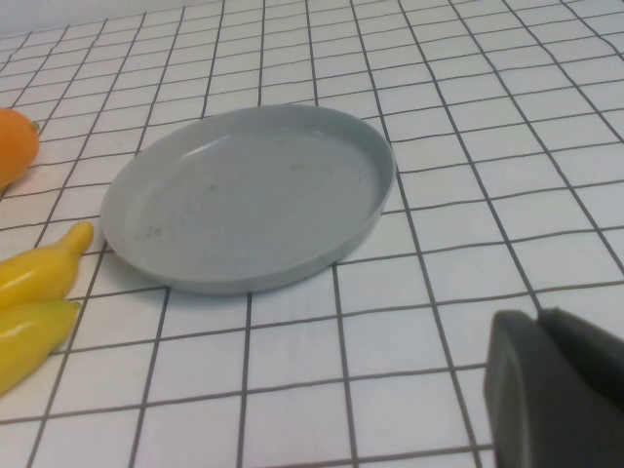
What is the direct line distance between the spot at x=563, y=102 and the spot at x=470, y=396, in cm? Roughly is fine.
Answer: 27 cm
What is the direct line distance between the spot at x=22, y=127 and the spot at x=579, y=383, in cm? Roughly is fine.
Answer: 45 cm
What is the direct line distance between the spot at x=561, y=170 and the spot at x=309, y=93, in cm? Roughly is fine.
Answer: 22 cm
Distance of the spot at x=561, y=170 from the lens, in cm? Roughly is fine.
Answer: 38 cm
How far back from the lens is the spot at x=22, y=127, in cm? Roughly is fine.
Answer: 45 cm
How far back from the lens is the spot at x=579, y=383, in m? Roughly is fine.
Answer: 0.08 m
